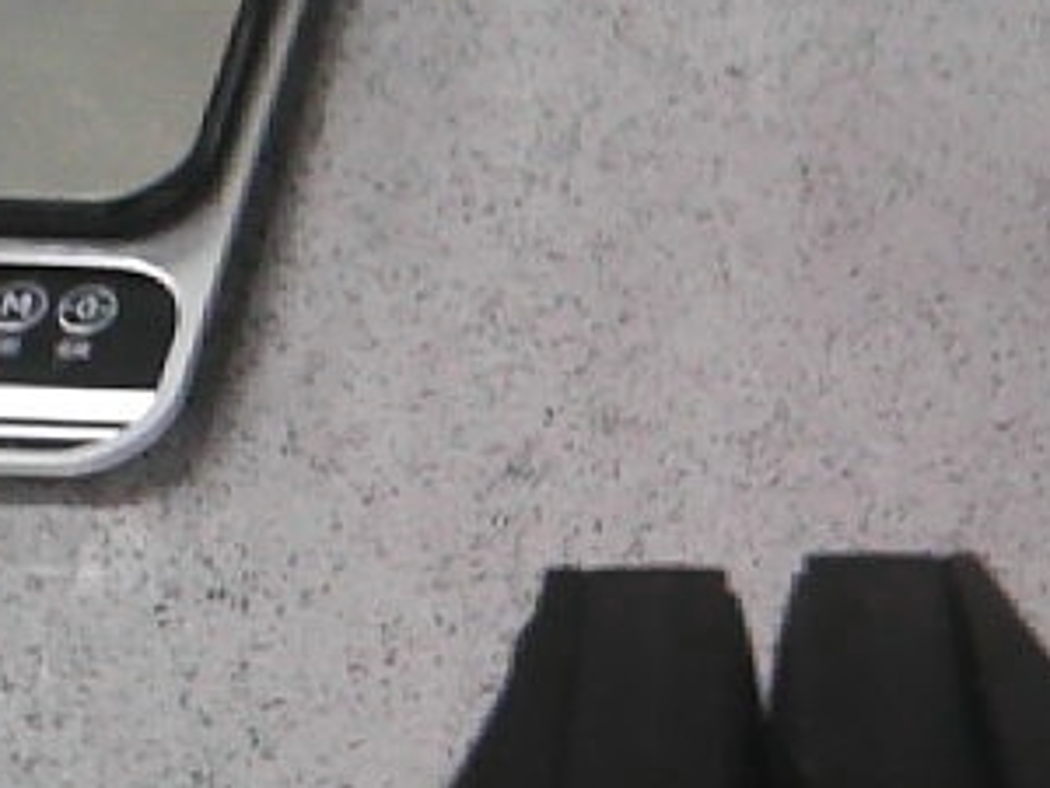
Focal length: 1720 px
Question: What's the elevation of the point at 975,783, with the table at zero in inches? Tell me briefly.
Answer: It's 8.7 inches up.

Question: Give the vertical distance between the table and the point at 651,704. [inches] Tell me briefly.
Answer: It's 8.6 inches up.

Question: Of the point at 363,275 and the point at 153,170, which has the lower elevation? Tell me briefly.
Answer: The point at 363,275 is lower.

